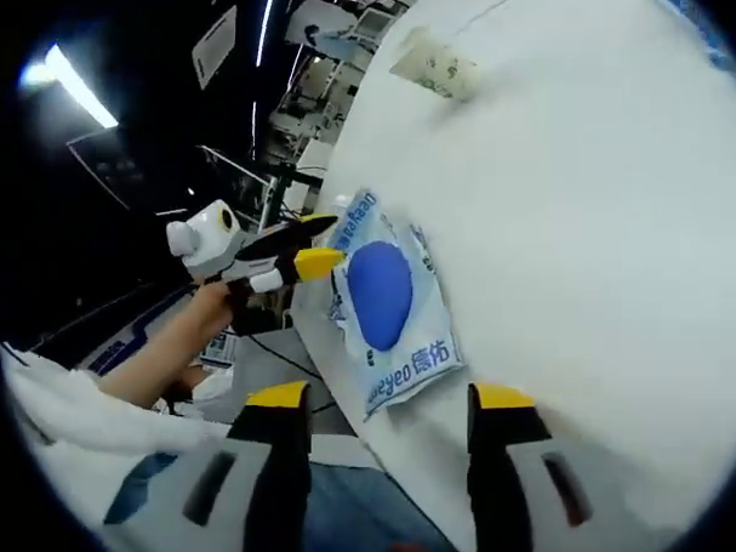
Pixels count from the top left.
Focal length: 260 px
Of the spot at (x=576, y=177) and the spot at (x=275, y=341), which lies nearer to the camera? Format: JSON
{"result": "spot at (x=576, y=177)"}

For my depth test, please say which of the spot at (x=315, y=159) and the spot at (x=562, y=252) is the farther object. Format: JSON
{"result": "spot at (x=315, y=159)"}

what depth is the spot at (x=264, y=120) at
(Unit: centimetres) Format: JSON
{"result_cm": 454.6}

how far away is the spot at (x=562, y=252) from the spot at (x=264, y=120)
(Unit: centimetres) Format: JSON
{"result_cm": 608.2}

How far from the spot at (x=275, y=341) is the spot at (x=315, y=159)? (Unit: centimetres) Format: JSON
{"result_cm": 184.8}

Tell me the distance from the viewpoint to the spot at (x=450, y=125). (Unit: centimetres) Format: JSON
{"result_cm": 21.5}

what's the real distance the spot at (x=492, y=195) to the spot at (x=576, y=177)
(Unit: centimetres) Format: JSON
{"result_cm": 6.4}

Looking at this photo, what's the depth of the spot at (x=492, y=195)? (Unit: centimetres) Format: JSON
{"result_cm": 15.5}

